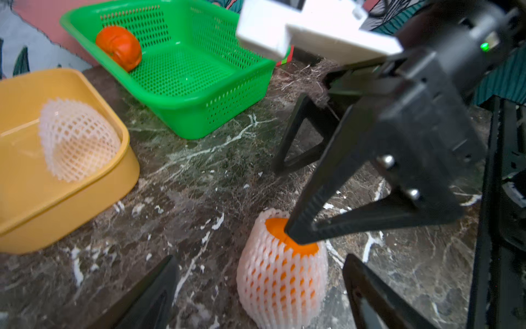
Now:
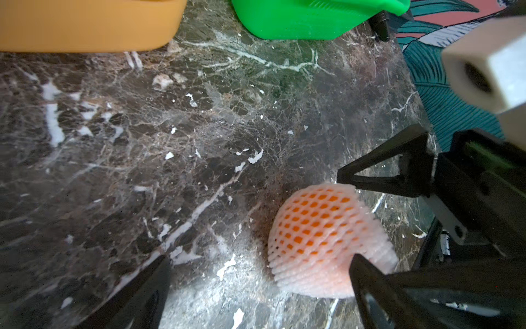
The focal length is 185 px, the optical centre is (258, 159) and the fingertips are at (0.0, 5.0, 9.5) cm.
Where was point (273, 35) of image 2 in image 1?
[209, 130]
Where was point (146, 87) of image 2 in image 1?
[128, 218]
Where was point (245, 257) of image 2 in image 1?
[228, 314]
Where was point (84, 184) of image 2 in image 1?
[95, 303]
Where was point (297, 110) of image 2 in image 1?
[247, 166]
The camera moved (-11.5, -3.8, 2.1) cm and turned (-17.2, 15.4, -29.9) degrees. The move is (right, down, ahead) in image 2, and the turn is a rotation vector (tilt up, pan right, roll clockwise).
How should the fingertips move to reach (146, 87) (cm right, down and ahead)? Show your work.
In image 1: (128, 218)
Lens distortion: small
With the camera's turn undone = (128, 218) rotated by (17.2, -15.4, 29.9) degrees = (32, 62)
Shift in x = 32 − 146 = -114 px
Pixels from centre = 32 − 258 = -226 px
Depth = (focal length × move right − pixels from centre × move ahead) ÷ shift = (185 × (-11.5) − (-226) × 2.1) ÷ (-114) = (-2127.5 − (-474.6)) ÷ (-114) = -1652.9 ÷ (-114) = 14.5 cm
Right of the camera ≈ -8.7 cm
Down from the camera ≈ -5.4 cm
Offset = (right, down, depth) − fingertips = (-8.7, -5.4, 14.5) − (0.0, 5.0, 9.5) = (-8.7, -10.4, 5.0) cm
Between the fingers? no
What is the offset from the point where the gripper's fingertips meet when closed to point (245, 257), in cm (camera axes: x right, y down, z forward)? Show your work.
In image 1: (228, 314)
Lens distortion: small
With the camera's turn undone = (228, 314) rotated by (17.2, -15.4, 29.9) degrees = (126, 207)
Shift in x = 126 − 245 = -119 px
Pixels from centre = 126 − 258 = -132 px
Depth = (focal length × move right − pixels from centre × move ahead) ÷ shift = (185 × (-11.5) − (-132) × 2.1) ÷ (-119) = (-2127.5 − (-277.2)) ÷ (-119) = -1850.3 ÷ (-119) = 15.5 cm
Right of the camera ≈ -1.0 cm
Down from the camera ≈ 7.7 cm
Offset = (right, down, depth) − fingertips = (-1.0, 7.7, 15.5) − (0.0, 5.0, 9.5) = (-1.0, 2.7, 6.0) cm
Between the fingers? no
